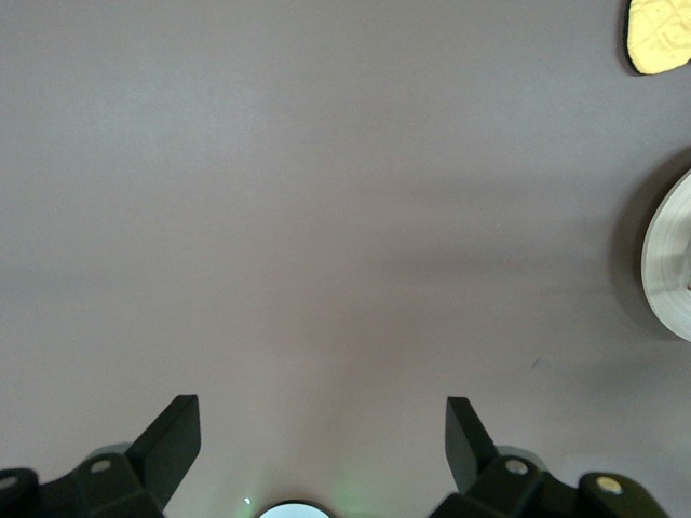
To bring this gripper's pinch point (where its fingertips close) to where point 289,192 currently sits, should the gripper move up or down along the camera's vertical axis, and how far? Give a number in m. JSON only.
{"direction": "up", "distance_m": 0.157}

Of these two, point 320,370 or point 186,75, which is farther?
point 320,370

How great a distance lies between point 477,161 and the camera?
0.559 metres

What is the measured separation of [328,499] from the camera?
0.698 meters

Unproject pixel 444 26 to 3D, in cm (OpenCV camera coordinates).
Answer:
(11.8, -29.3, 51.3)

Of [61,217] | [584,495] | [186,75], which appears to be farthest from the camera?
[61,217]

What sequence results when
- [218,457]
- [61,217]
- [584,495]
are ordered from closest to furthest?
[584,495]
[61,217]
[218,457]

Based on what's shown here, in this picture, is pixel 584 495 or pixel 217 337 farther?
pixel 217 337

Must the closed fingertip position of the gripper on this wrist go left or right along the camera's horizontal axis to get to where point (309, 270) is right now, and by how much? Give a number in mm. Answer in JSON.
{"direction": "left", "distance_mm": 45}

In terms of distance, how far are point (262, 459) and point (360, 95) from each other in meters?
0.569

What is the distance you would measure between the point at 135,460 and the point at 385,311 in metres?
0.510

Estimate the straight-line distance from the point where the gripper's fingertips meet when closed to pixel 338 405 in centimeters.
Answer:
51.1

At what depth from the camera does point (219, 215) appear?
0.564 meters

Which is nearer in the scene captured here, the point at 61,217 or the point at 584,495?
the point at 584,495

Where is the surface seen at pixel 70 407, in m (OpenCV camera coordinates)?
(-0.425, 0.220, 0.634)

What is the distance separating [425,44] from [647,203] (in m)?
0.380

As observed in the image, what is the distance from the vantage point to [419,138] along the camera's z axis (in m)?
0.548

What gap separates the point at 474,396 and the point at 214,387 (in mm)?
403

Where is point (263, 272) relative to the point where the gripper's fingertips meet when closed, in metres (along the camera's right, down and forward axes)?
(-0.109, -0.050, 0.423)

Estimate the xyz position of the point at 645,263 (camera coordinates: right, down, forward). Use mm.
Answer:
(400, 0, 560)

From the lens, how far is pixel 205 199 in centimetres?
55.8

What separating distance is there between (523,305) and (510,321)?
0.029 meters

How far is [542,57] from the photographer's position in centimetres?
52.7

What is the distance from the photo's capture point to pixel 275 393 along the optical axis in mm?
641

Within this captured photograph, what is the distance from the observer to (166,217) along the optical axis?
56.2cm

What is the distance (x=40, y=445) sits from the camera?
0.650 metres

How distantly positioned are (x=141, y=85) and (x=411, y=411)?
1.956 ft
